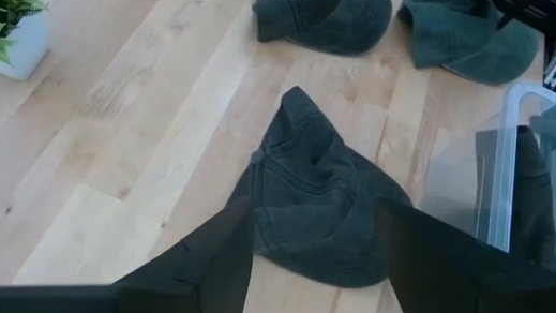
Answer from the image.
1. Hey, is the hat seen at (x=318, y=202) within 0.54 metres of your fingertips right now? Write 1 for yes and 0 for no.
1
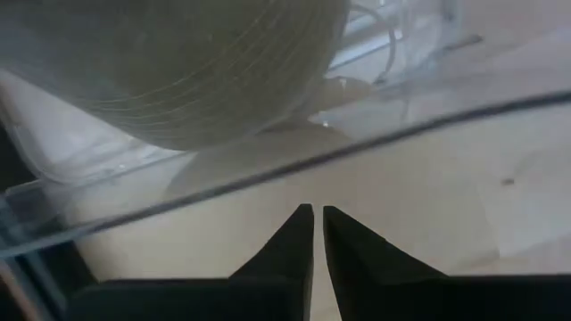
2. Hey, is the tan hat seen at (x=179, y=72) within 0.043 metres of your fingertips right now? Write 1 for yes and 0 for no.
0
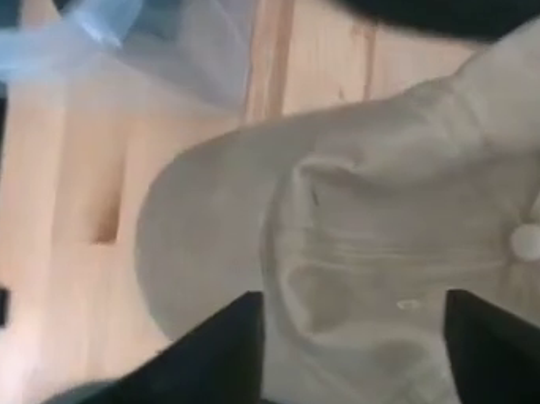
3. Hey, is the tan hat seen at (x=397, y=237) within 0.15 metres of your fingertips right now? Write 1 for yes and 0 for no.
1
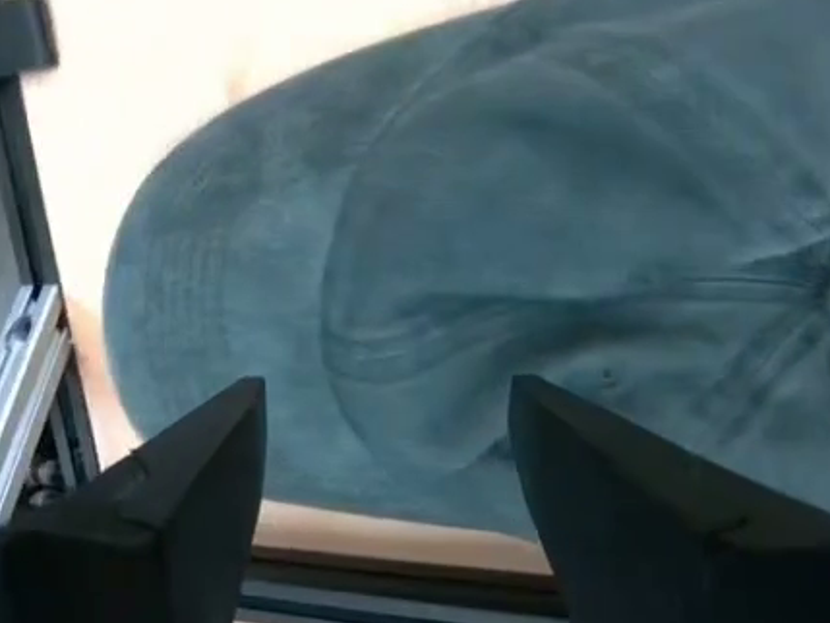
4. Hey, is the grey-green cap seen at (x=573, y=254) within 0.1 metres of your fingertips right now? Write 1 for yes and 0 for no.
1
